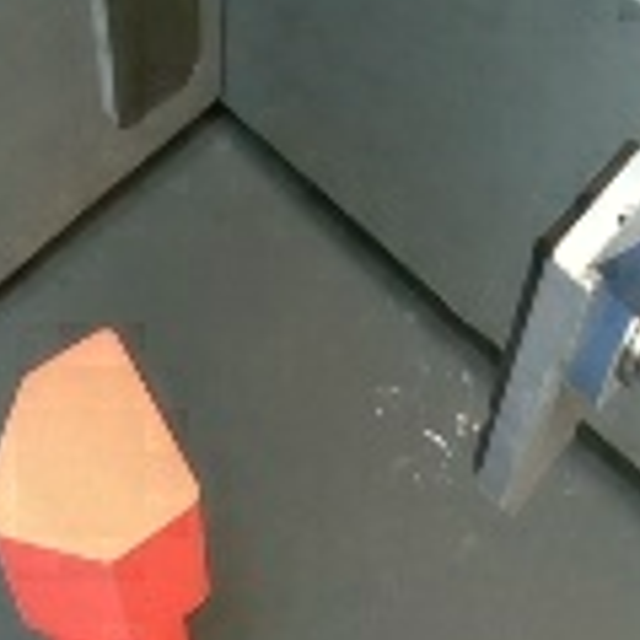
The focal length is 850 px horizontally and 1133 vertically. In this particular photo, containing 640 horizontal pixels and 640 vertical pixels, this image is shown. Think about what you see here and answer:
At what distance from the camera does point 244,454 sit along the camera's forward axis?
33.9 centimetres

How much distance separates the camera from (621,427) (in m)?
0.337

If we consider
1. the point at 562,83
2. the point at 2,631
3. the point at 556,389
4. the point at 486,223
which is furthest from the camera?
the point at 486,223

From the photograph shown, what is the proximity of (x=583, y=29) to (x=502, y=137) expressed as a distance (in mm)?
43

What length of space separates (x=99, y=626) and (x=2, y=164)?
0.665 feet

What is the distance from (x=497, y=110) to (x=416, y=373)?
0.284 feet

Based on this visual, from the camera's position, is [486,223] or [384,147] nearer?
[486,223]

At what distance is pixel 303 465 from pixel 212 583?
5.3cm

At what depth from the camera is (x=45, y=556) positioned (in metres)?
0.206

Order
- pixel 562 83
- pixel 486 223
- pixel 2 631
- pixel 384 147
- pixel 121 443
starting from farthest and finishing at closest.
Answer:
pixel 384 147, pixel 486 223, pixel 562 83, pixel 2 631, pixel 121 443

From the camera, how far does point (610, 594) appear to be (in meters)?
0.316

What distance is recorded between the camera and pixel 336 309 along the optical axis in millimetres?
381

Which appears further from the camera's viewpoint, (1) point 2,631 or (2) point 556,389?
(1) point 2,631

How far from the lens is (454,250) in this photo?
0.368 meters

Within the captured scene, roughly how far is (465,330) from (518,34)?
0.317 ft

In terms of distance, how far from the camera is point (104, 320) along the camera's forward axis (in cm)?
37.0

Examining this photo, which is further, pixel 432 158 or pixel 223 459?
pixel 432 158

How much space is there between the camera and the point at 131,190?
412mm

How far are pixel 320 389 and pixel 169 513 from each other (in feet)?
0.507

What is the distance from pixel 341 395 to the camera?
0.356m

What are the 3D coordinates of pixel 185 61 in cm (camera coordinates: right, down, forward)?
(-2.6, -3.7, 16.5)

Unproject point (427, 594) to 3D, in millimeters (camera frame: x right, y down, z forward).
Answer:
(40, 77, 312)

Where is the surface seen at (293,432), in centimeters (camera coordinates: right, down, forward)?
(-1.1, 3.5, 34.5)
